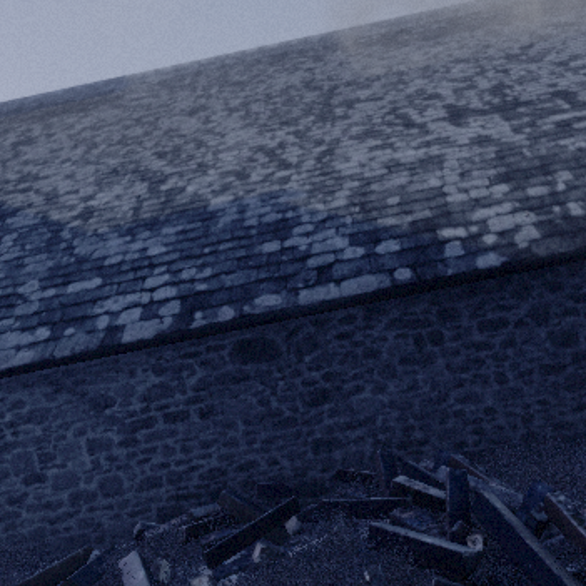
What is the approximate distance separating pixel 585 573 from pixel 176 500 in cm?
536

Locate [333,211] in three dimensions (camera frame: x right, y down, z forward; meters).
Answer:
(0.66, -1.32, 8.38)

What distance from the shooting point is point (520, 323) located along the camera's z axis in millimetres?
6938

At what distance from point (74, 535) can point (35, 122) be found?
31.9 ft

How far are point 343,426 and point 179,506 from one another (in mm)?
2515

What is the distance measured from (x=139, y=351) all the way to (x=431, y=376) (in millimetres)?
4057

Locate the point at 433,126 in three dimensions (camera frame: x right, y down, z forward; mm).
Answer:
(2578, -3074, 9275)

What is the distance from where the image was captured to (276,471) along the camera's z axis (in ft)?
25.3

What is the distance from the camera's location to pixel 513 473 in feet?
21.3

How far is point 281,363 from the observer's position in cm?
757

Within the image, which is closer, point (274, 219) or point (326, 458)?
point (326, 458)

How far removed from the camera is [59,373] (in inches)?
322

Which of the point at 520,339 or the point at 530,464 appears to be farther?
the point at 520,339

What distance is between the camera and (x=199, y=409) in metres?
7.84

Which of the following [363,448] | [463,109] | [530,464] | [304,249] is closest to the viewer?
[530,464]

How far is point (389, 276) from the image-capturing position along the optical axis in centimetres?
714

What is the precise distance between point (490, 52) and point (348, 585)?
1047 centimetres

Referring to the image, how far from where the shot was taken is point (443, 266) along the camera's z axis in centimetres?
698

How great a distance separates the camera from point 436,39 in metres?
12.0

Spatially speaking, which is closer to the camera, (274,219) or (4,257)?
(274,219)

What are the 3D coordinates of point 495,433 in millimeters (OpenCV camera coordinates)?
(2753, 1877, 7145)

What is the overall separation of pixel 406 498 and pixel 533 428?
212cm

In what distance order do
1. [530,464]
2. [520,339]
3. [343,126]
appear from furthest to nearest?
1. [343,126]
2. [520,339]
3. [530,464]
